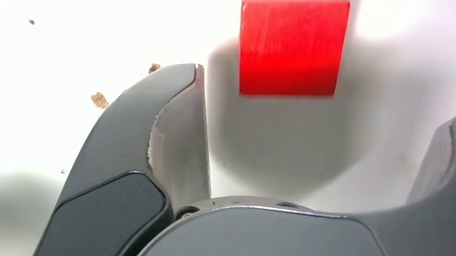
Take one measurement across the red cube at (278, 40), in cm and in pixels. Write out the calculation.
True size: about 4.3 cm
Endpoints: (239, 40), (343, 41)
Apparent size = sqrt((343 - 239)^2 + (41 - 40)^2) = 104 px
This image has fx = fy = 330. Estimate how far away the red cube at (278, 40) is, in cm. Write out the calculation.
Distance from the camera = focal length * true size / apparent size = 330 * 4.3 / 104 = 13.6 cm
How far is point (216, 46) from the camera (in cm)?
17.1
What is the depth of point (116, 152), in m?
0.079
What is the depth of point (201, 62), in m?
0.176
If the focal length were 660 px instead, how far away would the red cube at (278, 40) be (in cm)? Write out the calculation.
Distance from the camera = focal length * true size / apparent size = 660 * 4.3 / 104 = 27.3 cm
